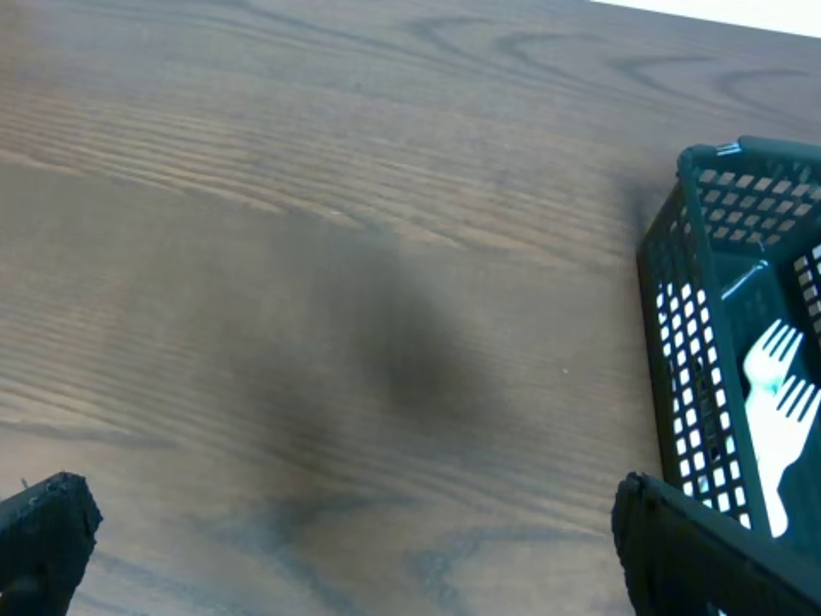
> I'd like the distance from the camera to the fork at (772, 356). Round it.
about 0.36 m
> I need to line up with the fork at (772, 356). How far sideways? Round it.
right by 0.28 m
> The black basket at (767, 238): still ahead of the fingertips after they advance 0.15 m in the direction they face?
yes
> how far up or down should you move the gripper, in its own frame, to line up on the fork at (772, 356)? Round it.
down by 0.11 m
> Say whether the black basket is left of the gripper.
no
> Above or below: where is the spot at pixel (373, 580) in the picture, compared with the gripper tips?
below
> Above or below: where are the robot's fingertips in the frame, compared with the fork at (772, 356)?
below
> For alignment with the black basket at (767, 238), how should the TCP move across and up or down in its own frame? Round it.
right by 0.29 m, then down by 0.05 m
